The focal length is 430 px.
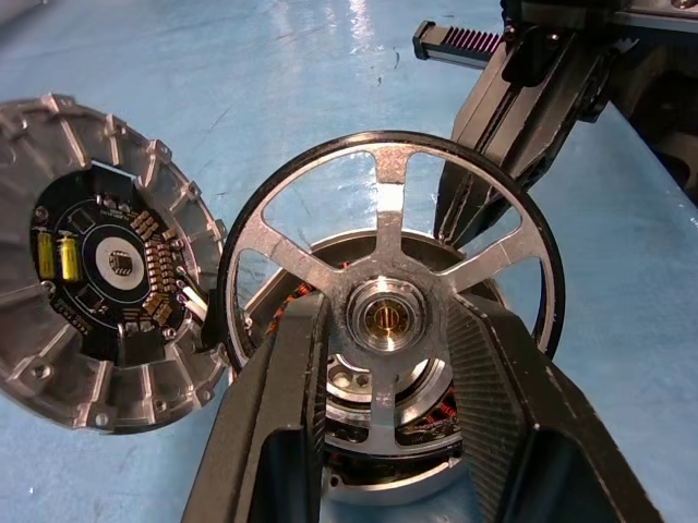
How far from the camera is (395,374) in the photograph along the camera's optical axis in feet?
0.370

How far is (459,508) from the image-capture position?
13.3 cm

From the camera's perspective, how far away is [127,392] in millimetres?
106

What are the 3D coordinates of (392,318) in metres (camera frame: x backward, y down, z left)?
(-0.104, 0.012, -0.010)

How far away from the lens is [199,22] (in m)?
0.466

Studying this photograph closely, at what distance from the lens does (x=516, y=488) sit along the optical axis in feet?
0.218

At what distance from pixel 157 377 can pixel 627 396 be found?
152mm

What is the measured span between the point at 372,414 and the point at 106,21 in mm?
657

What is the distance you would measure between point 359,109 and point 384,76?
0.148 ft

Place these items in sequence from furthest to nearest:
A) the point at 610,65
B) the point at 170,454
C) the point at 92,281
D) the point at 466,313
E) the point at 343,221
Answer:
the point at 343,221, the point at 170,454, the point at 610,65, the point at 92,281, the point at 466,313

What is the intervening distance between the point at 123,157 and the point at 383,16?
34.4cm

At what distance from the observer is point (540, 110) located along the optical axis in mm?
131

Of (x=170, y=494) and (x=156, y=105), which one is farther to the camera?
(x=156, y=105)

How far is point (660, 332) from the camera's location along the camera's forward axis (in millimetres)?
159

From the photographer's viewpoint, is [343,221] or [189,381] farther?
[343,221]

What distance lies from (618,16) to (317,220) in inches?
5.93

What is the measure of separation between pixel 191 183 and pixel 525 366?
0.124 metres

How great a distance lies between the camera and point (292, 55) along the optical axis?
0.368 m

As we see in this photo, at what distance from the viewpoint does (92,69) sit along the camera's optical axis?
0.453 m

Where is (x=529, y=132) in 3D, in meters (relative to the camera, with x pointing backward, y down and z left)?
(-0.131, -0.042, -0.055)

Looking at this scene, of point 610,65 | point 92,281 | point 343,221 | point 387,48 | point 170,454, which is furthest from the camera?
point 387,48

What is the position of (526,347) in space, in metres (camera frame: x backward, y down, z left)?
(-0.074, 0.014, -0.030)

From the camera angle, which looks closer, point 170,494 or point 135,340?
point 135,340
